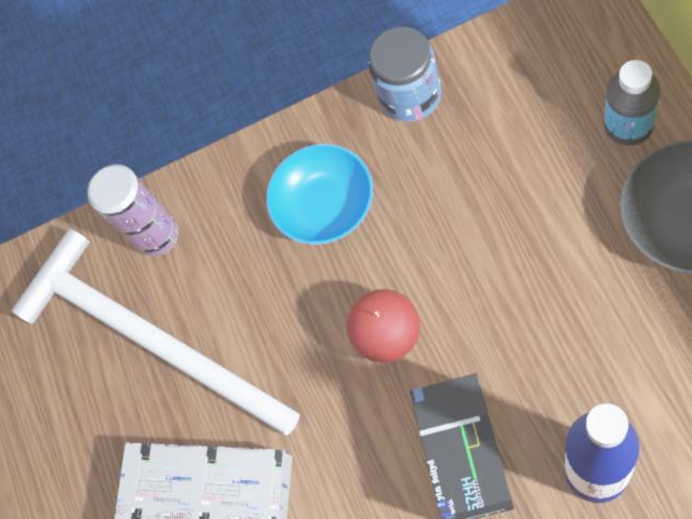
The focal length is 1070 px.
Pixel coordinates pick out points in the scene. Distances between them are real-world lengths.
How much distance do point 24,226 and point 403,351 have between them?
1260 mm

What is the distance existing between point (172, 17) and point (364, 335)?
1346 mm

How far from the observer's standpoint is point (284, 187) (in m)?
1.17

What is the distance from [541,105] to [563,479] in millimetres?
402

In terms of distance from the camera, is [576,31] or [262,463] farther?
[576,31]

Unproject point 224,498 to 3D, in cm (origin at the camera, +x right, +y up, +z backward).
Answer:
(-11.9, -23.3, -104.0)

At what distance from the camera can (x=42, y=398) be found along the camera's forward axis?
1.15 m

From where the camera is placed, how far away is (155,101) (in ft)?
7.01

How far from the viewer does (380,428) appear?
1070 millimetres

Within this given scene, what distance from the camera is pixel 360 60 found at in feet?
6.83

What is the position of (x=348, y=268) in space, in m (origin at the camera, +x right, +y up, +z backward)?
(0.003, -0.010, -1.135)

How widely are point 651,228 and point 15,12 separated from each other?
1.65 m

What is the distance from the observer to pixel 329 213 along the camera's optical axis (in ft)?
3.79

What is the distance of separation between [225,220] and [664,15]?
1.832 feet

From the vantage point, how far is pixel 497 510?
100.3 centimetres

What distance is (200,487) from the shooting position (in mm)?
1048

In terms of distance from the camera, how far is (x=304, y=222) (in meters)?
1.16

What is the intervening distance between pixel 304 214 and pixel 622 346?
1.187 feet

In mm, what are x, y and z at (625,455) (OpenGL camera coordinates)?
(225, -158, -860)
